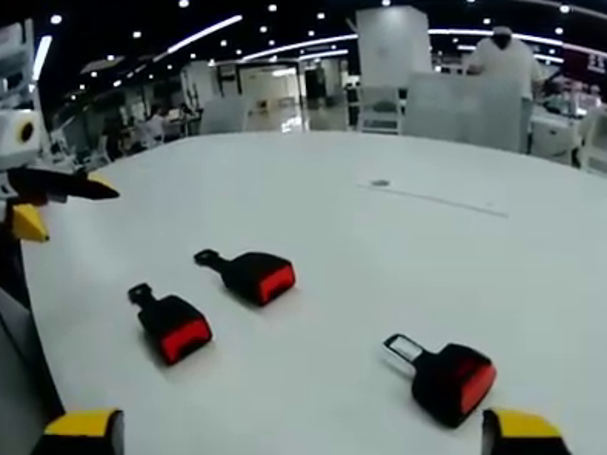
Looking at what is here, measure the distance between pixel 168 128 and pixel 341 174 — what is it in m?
5.208

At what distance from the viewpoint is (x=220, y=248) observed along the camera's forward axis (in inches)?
17.02

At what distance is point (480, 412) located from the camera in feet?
0.560

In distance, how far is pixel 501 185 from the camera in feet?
1.951

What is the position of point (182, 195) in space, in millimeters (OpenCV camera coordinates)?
(-275, -77, 703)

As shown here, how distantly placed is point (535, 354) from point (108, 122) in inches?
264.63

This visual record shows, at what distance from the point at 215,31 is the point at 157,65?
4.614ft

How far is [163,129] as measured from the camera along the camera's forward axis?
16.366 ft

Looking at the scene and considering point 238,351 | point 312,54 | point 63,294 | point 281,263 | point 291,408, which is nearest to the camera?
point 291,408

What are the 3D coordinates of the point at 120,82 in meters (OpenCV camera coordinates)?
(-3.623, -3.103, 5.386)

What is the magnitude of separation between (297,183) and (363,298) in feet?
1.338

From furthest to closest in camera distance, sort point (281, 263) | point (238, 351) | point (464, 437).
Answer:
1. point (281, 263)
2. point (238, 351)
3. point (464, 437)

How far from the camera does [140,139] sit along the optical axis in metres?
4.841

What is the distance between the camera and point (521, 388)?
0.590 ft

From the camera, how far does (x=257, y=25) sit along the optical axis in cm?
529.1

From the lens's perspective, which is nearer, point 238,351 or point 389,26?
point 238,351

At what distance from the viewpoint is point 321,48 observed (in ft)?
19.147

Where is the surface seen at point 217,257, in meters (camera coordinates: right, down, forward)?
(-0.107, 0.036, 0.394)

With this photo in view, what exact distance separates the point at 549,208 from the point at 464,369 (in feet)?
1.588

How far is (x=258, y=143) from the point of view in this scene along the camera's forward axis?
4.019ft

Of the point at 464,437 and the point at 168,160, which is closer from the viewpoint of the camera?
the point at 464,437

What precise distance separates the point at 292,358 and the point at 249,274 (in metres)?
0.099

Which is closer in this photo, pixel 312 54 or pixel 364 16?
pixel 364 16
